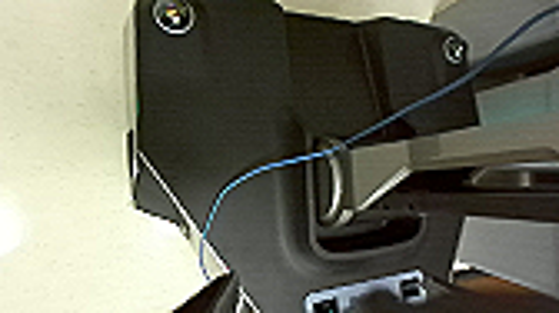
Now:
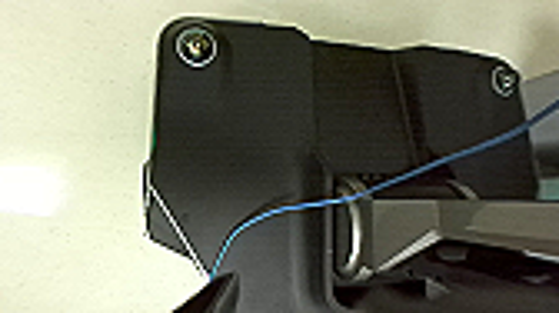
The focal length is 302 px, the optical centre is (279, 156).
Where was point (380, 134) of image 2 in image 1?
[350, 99]
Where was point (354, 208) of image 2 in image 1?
[333, 160]
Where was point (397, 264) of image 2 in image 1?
[376, 201]
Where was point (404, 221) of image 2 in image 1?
[379, 165]
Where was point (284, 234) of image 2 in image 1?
[269, 191]
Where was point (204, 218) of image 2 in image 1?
[193, 179]
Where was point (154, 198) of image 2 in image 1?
[144, 163]
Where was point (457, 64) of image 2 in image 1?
[415, 34]
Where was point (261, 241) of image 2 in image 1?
[248, 198]
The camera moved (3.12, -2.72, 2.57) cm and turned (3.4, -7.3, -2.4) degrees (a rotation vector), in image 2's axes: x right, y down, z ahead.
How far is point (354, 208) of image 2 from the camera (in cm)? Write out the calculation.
In image 1: (333, 160)
Lens distortion: small
Corrected for the turn = (333, 160) rotated by (-3.4, 7.3, 2.4) degrees = (373, 182)
Disparity in y = 182 - 208 = -26 px
Pixels from centre = 182 - 156 = 26 px
Depth = (focal length * move down - pixels from centre * move ahead) / disparity = (302 * (-2.72) - 26 * 2.57) / (-26) = (-821.44 - 66.82) / (-26) = -888.26 / (-26) = 34.2 cm
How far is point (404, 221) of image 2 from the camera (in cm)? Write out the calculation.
In image 1: (379, 165)
Lens distortion: small
Corrected for the turn = (379, 165) rotated by (-3.4, 7.3, 2.4) degrees = (423, 189)
Disparity in y = 189 - 221 = -32 px
Pixels from centre = 189 - 156 = 33 px
Depth = (focal length * move down - pixels from centre * move ahead) / disparity = (302 * (-2.72) - 33 * 2.57) / (-32) = (-821.44 - 84.81) / (-32) = -906.25 / (-32) = 28.3 cm
